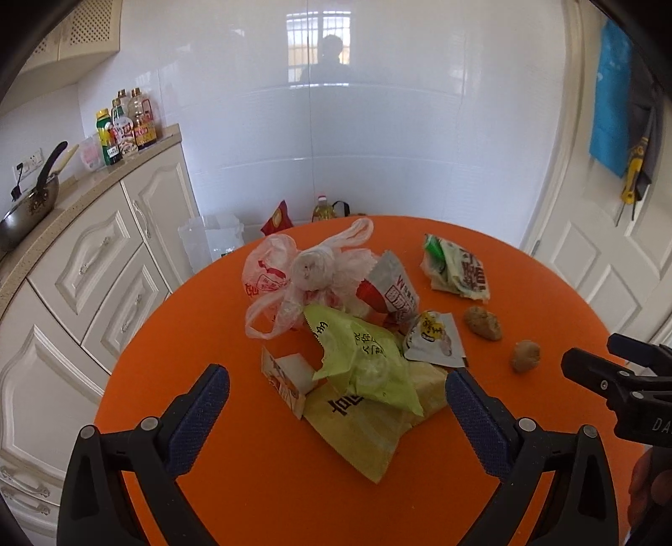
[request] Find an orange table and give the pixel. It may not be in the frame, in which case answer None.
[reply] 176,370
